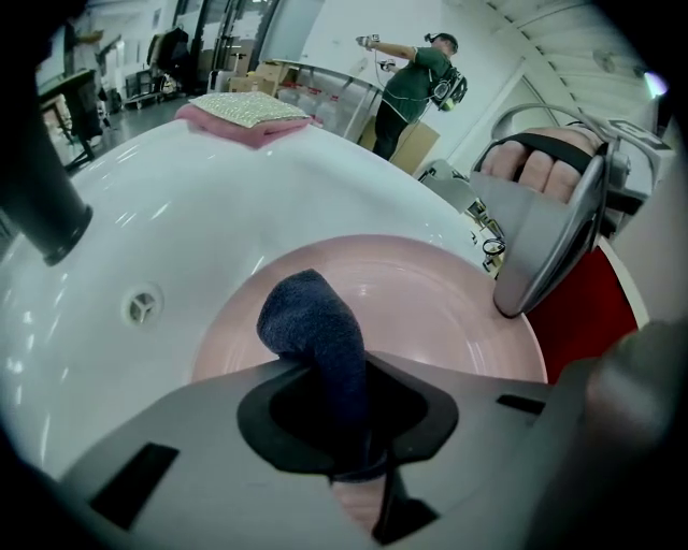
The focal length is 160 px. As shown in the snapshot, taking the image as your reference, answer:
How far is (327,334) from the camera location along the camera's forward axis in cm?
9.4

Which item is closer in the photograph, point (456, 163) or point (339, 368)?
point (339, 368)

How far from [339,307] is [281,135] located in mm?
202

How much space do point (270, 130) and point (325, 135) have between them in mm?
109

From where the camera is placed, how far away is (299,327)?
0.323 feet

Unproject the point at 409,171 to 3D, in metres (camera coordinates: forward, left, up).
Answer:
(1.943, -0.925, 1.409)

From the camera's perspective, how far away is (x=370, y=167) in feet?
0.671

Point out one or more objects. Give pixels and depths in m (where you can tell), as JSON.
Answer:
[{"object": "plate", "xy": [441, 313]}, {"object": "drain", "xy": [141, 305]}, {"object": "cloth", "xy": [315, 329], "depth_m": 0.096}]

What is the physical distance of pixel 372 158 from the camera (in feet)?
0.721

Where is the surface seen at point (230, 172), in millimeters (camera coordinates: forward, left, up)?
(111, 96, 87)

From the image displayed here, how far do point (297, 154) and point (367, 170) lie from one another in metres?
0.094

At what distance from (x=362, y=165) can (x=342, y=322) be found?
20.5cm

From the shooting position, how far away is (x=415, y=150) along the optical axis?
1725 mm

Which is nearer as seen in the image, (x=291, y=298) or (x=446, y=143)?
(x=291, y=298)

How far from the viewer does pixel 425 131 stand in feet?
4.971

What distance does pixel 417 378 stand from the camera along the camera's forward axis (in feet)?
0.210

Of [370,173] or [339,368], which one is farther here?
[370,173]

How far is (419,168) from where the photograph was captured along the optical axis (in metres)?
1.927
